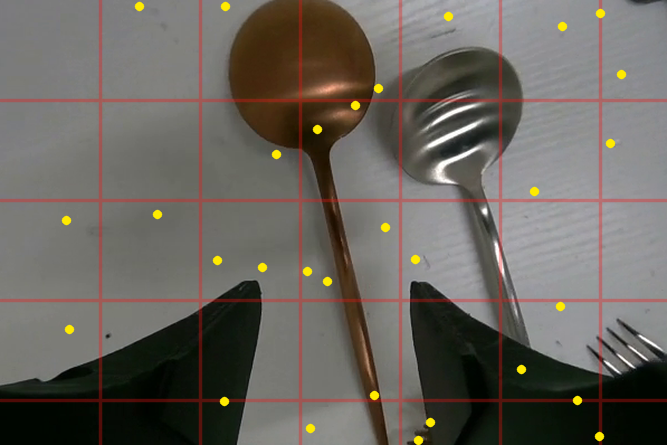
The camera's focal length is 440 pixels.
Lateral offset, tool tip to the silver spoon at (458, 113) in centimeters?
right: 4.2cm
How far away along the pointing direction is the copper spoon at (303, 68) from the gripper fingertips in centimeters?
approximately 5.2cm
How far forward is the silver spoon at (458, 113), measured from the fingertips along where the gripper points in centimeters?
approximately 4.2cm
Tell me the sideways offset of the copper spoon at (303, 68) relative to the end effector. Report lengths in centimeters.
left: 0.9cm
